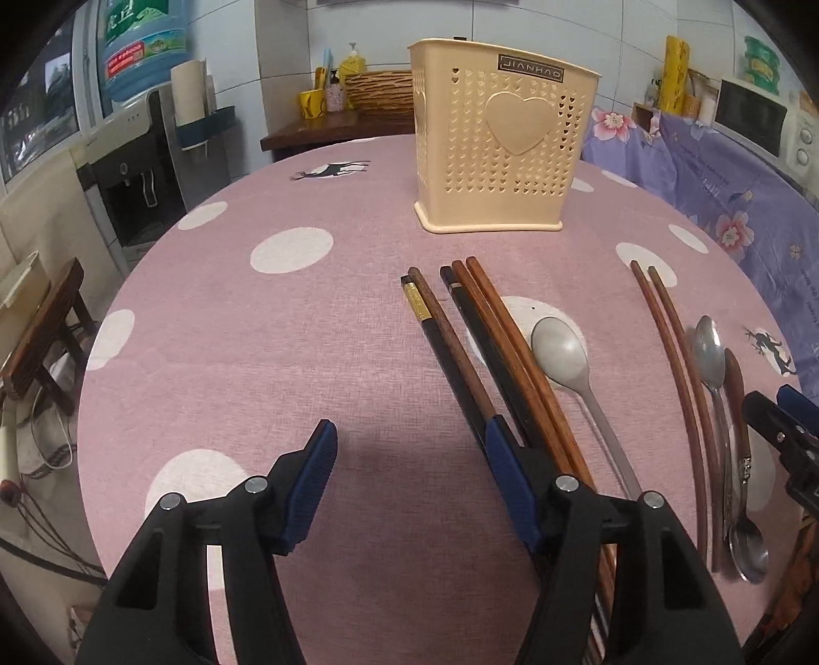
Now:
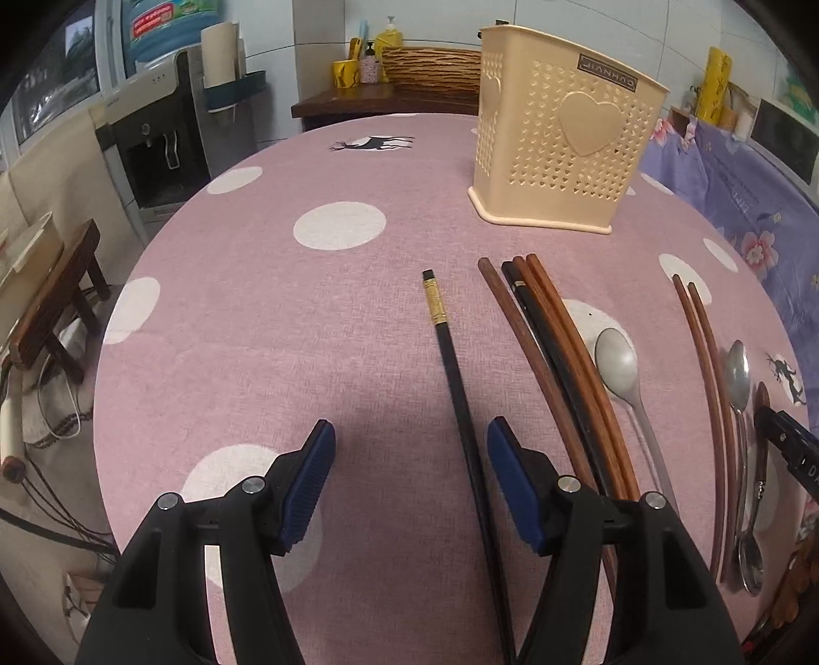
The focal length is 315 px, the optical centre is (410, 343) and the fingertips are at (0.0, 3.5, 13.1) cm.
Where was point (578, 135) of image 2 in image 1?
[509, 134]
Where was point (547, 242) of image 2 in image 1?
[490, 245]
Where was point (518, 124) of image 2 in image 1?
[446, 132]
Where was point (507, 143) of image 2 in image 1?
[437, 153]
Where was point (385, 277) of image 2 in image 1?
[327, 293]
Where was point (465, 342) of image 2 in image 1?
[398, 345]
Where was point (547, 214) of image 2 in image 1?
[490, 217]
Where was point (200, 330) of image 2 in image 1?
[166, 352]
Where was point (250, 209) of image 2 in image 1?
[214, 242]
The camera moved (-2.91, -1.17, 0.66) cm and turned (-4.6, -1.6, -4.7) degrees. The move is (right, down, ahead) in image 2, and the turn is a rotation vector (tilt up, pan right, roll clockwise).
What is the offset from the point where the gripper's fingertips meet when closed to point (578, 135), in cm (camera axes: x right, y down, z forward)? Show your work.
In image 1: (509, 134)
Lens distortion: too large to triangulate
Estimated depth ≈ 16.1 cm
Right of the camera ≈ 11.7 cm
Down from the camera ≈ -14.6 cm
From the fingertips = (right, down, depth) − fingertips = (11.7, -14.6, 16.1) − (0.0, 3.5, 13.1) = (11.7, -18.1, 3.0) cm
Between the fingers? no
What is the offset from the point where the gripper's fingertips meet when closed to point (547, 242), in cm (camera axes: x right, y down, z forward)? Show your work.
In image 1: (490, 245)
Lens distortion: too large to triangulate
Estimated depth ≈ 21.6 cm
Right of the camera ≈ 10.5 cm
Down from the camera ≈ -7.7 cm
From the fingertips = (right, down, depth) − fingertips = (10.5, -7.7, 21.6) − (0.0, 3.5, 13.1) = (10.5, -11.2, 8.5) cm
Between the fingers? no
